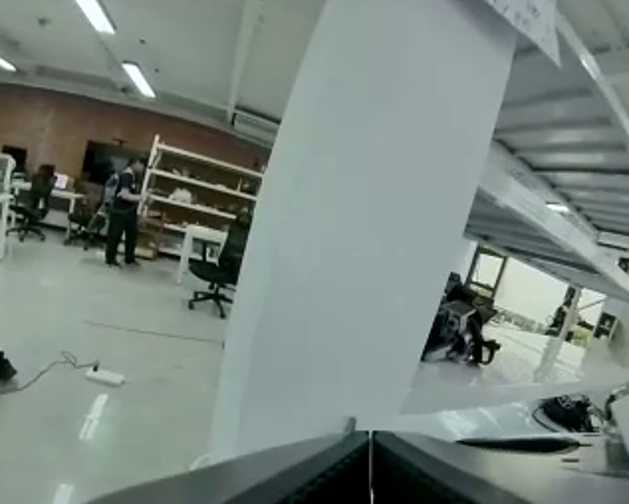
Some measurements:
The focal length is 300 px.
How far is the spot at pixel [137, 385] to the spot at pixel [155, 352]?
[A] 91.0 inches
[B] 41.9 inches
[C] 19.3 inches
C

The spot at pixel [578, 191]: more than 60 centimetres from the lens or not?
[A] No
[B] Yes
B

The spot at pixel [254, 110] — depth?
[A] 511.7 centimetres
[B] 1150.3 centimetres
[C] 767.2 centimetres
A

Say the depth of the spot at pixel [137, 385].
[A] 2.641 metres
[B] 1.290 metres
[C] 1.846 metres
C

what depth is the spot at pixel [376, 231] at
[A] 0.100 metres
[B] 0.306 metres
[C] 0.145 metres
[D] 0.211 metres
B

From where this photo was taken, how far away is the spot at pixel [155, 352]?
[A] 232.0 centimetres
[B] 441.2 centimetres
A

